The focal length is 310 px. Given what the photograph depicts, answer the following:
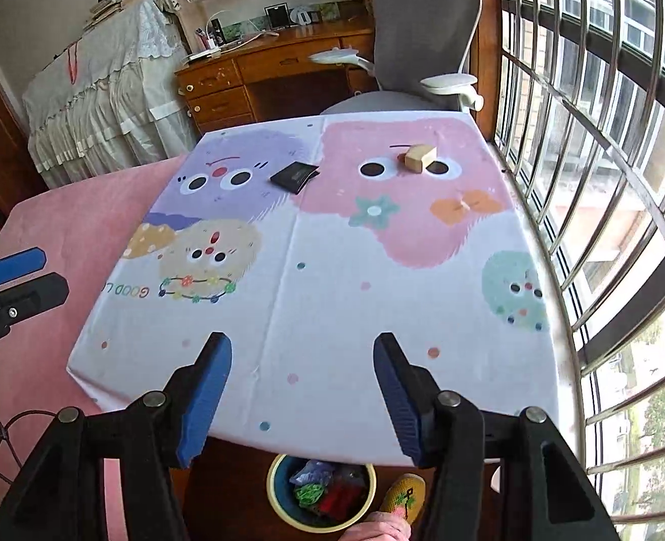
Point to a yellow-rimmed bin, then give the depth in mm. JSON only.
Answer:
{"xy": [320, 493], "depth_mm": 640}

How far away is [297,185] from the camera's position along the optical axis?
51.5cm

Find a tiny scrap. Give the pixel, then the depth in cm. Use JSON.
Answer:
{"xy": [464, 203], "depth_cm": 44.9}

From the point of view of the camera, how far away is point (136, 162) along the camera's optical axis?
155.9 cm

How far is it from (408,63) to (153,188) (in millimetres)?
1046

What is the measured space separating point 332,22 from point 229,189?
4.513 feet

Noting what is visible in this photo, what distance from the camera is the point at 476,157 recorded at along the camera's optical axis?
0.516m

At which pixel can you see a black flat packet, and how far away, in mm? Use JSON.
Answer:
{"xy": [294, 175], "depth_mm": 529}

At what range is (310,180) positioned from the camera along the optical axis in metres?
0.532

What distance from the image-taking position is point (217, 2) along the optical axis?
3.995ft

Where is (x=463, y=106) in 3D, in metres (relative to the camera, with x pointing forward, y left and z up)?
(0.906, -0.471, 0.558)

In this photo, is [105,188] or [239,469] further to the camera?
[105,188]

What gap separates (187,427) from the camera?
69 mm

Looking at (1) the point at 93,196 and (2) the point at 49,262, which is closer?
(2) the point at 49,262

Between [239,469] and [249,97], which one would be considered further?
[249,97]

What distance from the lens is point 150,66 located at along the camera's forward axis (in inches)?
45.94

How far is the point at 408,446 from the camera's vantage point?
0.075 meters

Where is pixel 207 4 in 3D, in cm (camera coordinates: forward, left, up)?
(121.5, 69.6, 157.0)

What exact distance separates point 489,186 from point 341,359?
370mm

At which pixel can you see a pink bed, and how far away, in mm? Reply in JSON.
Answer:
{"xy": [59, 240], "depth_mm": 842}

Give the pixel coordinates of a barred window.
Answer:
[615,139]

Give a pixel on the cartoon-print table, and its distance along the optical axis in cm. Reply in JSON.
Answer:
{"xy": [362, 291], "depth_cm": 38.8}

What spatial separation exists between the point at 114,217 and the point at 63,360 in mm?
511
